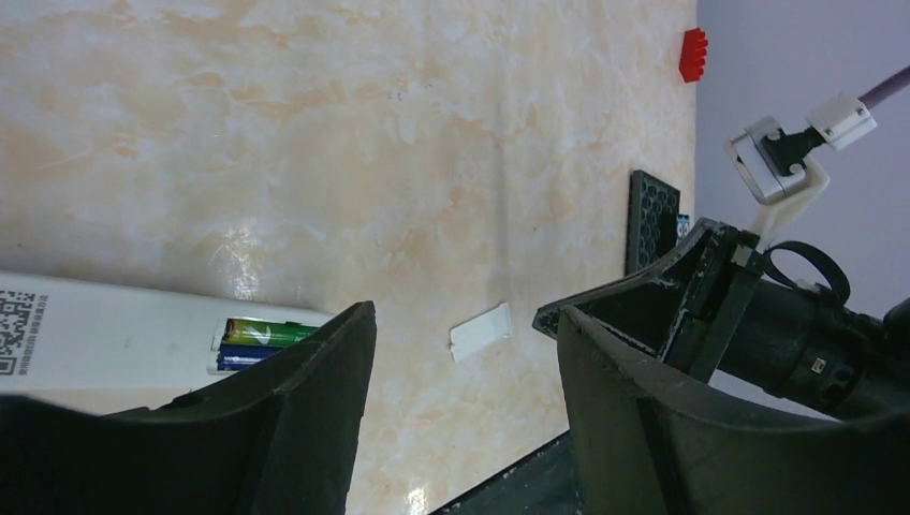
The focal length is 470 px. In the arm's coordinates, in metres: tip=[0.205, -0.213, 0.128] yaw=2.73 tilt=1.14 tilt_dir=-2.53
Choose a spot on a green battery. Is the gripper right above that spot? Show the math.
Green battery: at (257, 333)
Spot straight below the gripper: (287, 300)
Offset right in the image: about -0.023 m
Offset up in the image: about -0.011 m
Image right, in the arm's axes = (cos(yaw), sin(yaw)) = (cos(2.73), sin(2.73)) = (-0.916, 0.400)
Image up, in the arm's axes = (-sin(yaw), cos(yaw)) = (-0.400, -0.916)
Move = offset right * image right + offset up * image up = -0.023 * (-0.916, 0.400) + (-0.011) * (-0.400, -0.916) = (0.025, 0.001) m
Target = tip + move = (0.205, -0.213) + (0.025, 0.001) = (0.230, -0.212) m
Length of the move = sqrt(0.025^2 + 0.001^2) = 0.025 m
Lined up (within 0.02 m)? 0.025 >= 0.02, so no
